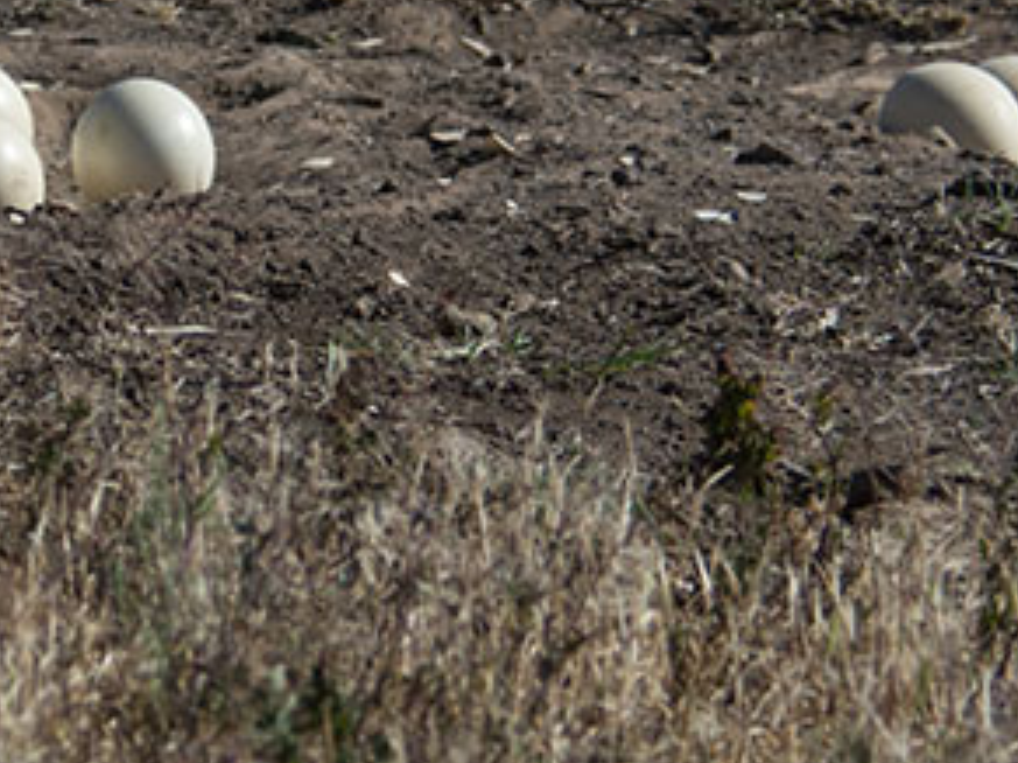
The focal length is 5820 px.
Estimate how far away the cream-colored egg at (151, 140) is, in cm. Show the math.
Endpoints: (68, 149), (216, 149)
Physical span ≈ 27.7 cm
Span in pixels = 216 − 68 = 148 px
Distance from the camera = focal length × physical span ÷ span in pixels = 5820 × 27.7 ÷ 148 = 1089.3 cm
